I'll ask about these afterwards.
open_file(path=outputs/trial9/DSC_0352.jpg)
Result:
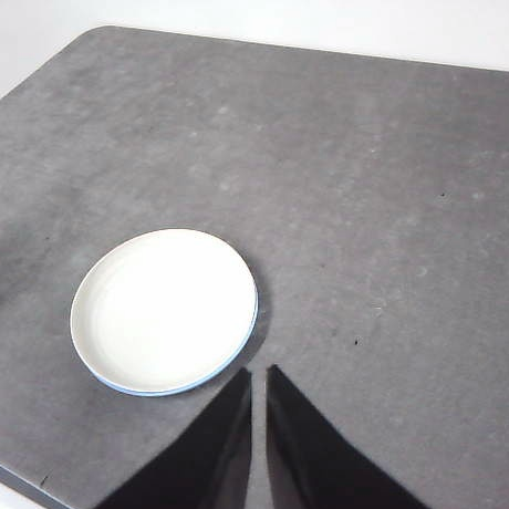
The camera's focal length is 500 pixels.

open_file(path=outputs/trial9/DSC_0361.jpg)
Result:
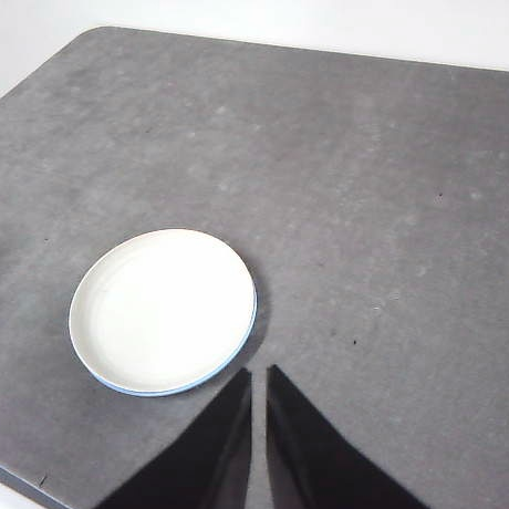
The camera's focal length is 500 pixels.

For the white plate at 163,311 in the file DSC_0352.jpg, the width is two hundred millimetres.
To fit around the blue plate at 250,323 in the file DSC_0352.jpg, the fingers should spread two hundred two millimetres.
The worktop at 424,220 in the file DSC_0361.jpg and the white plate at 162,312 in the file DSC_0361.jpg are three hundred twenty-six millimetres apart.
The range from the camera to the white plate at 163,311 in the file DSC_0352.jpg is five hundred fifty-five millimetres.
